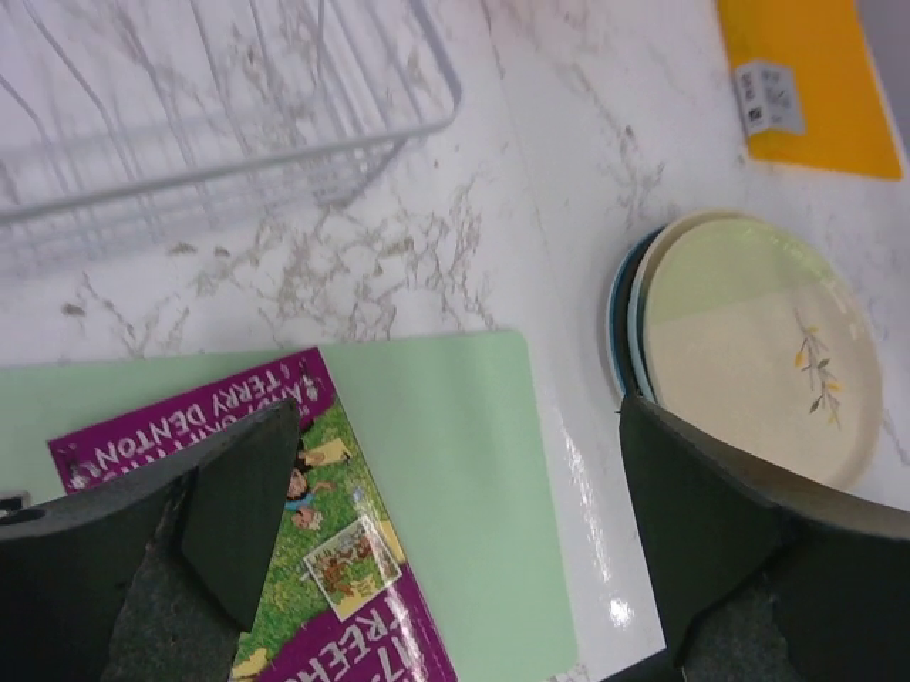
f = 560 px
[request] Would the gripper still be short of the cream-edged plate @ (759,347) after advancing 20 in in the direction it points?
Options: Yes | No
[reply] No
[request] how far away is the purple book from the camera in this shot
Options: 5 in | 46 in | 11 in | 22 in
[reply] 11 in
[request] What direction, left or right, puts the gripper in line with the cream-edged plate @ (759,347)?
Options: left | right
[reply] right
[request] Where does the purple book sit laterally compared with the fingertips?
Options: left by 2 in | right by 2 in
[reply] left by 2 in
